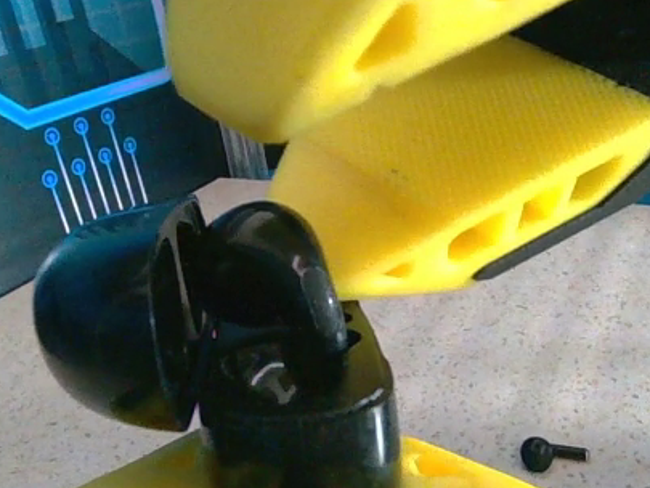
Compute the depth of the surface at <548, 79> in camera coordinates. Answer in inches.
Close to 3.8 in.
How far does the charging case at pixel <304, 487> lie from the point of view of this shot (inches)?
2.2 in from the camera.
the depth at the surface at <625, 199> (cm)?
10.8 cm, roughly.
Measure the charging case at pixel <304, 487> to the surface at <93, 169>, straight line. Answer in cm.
Roughly 66.8 cm.
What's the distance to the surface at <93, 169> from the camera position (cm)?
It's 66.7 cm away.
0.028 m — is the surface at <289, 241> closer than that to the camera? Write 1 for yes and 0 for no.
0
